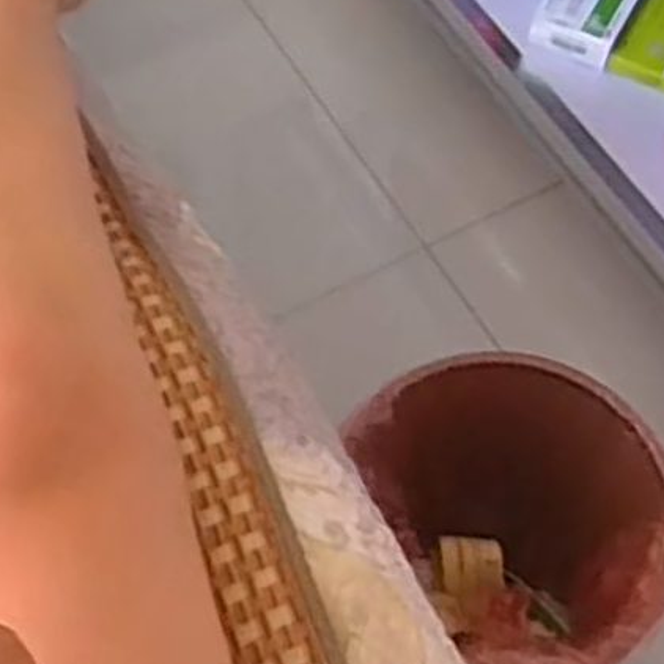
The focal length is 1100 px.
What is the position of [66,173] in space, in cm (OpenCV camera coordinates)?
(-13.4, -8.0, 55.8)

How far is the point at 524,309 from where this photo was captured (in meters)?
1.222

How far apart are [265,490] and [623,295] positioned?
71.4 centimetres

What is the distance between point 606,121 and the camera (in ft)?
3.571

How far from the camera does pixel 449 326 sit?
1.191m

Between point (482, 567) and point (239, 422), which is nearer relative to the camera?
point (239, 422)

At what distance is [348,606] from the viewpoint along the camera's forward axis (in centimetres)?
51.2

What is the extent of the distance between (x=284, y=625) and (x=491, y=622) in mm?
432

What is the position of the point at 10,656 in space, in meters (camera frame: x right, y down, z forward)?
(-0.059, 0.060, 0.201)

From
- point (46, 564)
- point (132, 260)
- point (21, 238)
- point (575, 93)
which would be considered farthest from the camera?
point (575, 93)

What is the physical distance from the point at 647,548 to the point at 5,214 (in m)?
0.463

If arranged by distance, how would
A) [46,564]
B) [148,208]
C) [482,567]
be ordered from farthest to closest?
[482,567]
[148,208]
[46,564]

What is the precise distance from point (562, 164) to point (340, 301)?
10.88 inches

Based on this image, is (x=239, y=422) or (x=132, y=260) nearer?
(x=239, y=422)

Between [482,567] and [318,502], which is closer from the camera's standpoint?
[318,502]

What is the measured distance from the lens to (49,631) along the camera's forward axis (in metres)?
0.404

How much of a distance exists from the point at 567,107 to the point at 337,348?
339 mm

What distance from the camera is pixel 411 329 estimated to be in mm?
1180

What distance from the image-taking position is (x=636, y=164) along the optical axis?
3.505 ft

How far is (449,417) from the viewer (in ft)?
2.637

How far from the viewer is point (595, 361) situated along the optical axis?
1.175 meters

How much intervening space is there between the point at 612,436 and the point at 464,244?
51.5 cm

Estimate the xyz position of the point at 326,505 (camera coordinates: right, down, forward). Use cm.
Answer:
(-0.3, 8.6, 54.4)
